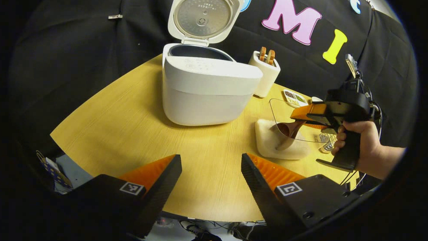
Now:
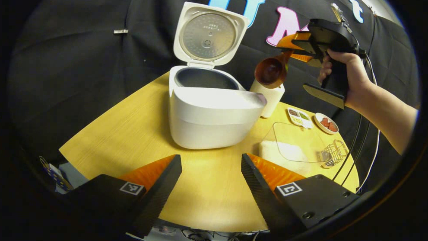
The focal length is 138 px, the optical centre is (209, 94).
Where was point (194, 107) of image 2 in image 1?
[189, 75]
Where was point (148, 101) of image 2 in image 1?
[141, 80]
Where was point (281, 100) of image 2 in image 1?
[277, 81]
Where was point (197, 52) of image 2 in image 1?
[191, 30]
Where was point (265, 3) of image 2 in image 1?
out of view
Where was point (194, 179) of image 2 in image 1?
[189, 160]
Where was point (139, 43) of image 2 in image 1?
[133, 27]
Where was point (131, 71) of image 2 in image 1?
[125, 55]
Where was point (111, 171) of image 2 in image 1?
[101, 156]
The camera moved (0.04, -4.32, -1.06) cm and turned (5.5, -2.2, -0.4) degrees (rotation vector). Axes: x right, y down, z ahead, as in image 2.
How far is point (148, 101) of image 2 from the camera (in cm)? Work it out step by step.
Match in image 1: (141, 80)
Lens distortion: too large to triangulate
Estimated depth ≈ 49.2 cm
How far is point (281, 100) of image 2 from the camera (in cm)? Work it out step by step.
Match in image 1: (277, 81)
Lens distortion: too large to triangulate
Estimated depth ≈ 83.6 cm
